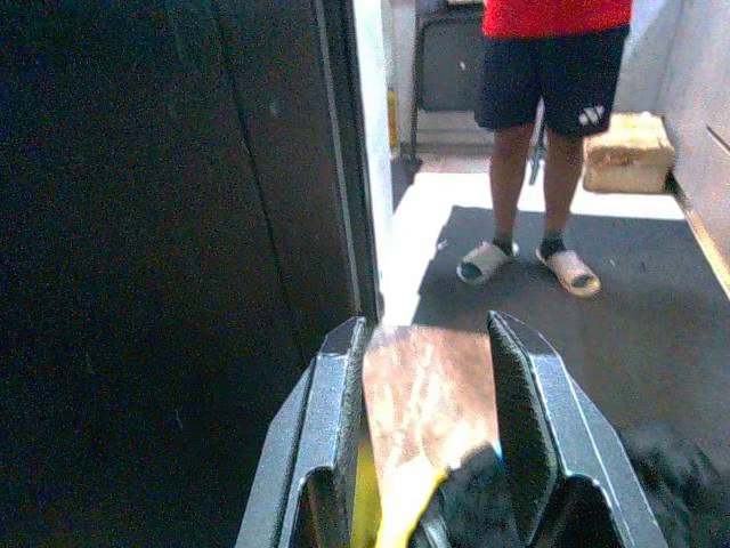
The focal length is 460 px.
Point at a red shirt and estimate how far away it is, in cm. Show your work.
Location: (508, 17)
Edge pixels: (484, 18), (629, 18)
Apparent size = 629 - 484 = 145 px
Physical size ≈ 30.7 cm
Depth = focal length * physical size / apparent size = 460 * 30.7 / 145 = 97.4 cm
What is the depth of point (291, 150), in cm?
28.4
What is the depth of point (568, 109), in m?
1.093
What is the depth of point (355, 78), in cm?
93.1
